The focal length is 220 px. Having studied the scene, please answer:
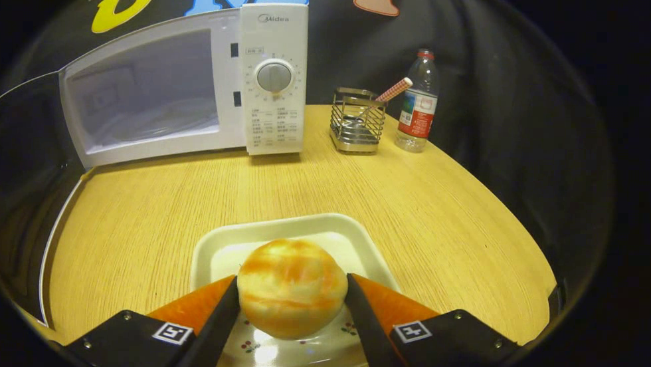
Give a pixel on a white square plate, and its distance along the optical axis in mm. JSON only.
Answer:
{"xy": [288, 222], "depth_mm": 181}

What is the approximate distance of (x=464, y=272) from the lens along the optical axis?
167 mm

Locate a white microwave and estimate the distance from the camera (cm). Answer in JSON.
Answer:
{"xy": [271, 80], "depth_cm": 21.1}

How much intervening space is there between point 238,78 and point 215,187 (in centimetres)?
15.3

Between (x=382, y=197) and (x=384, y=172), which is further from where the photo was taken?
(x=384, y=172)

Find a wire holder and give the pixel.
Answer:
(356,121)

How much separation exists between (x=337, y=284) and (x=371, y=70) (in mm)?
603

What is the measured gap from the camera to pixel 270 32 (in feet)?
0.570

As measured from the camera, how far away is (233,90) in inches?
8.59

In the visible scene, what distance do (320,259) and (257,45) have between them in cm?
24.0

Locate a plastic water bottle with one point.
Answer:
[418,103]

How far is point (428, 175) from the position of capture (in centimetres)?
30.9

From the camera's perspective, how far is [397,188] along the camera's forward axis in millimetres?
271

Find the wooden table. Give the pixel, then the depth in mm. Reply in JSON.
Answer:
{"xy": [162, 199], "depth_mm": 207}

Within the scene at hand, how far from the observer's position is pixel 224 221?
19.7cm

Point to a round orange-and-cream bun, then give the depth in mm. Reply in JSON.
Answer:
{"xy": [291, 296], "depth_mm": 94}

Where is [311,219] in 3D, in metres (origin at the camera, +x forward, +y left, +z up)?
(0.187, 0.012, -0.036)

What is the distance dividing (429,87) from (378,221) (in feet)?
0.878

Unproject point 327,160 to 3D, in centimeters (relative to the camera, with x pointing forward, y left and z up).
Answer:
(31.4, -0.4, 3.8)

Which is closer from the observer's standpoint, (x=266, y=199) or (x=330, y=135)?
(x=266, y=199)

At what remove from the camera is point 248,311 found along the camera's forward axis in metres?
0.092

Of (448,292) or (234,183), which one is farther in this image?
(234,183)

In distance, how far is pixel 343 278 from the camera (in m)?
0.118
